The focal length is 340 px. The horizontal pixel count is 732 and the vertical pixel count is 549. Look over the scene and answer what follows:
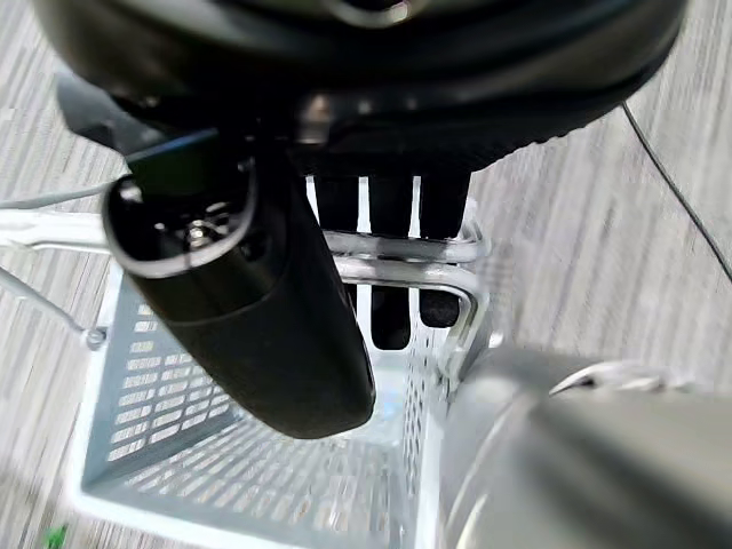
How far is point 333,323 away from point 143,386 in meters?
0.328

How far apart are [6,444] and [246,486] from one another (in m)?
1.103

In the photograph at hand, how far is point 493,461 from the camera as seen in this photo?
6.94 inches

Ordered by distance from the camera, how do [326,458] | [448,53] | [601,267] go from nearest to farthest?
[448,53], [326,458], [601,267]

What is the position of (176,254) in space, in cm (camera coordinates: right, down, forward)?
(-3.0, -0.5, 5.5)

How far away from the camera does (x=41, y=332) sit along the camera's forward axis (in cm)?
93.5

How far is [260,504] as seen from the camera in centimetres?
26.1

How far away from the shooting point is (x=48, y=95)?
978 millimetres

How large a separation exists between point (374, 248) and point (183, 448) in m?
0.325

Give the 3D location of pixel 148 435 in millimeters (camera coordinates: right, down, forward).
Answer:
(-195, 135, 308)

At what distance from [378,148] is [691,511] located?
193 millimetres

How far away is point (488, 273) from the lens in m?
0.622

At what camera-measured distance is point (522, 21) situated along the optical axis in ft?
0.156

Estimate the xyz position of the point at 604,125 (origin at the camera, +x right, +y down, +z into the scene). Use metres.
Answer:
(0.418, -0.279, 0.608)

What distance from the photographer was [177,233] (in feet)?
0.187

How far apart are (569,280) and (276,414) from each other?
2.029 ft

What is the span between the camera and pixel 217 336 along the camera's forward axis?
0.062m

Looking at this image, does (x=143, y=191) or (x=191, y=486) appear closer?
(x=143, y=191)

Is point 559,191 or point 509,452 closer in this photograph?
point 509,452

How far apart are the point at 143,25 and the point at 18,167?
4.477ft

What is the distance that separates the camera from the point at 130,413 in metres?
0.305

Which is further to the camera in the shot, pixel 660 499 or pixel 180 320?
pixel 660 499

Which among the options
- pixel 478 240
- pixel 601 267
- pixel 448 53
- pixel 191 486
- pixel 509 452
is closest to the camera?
pixel 448 53
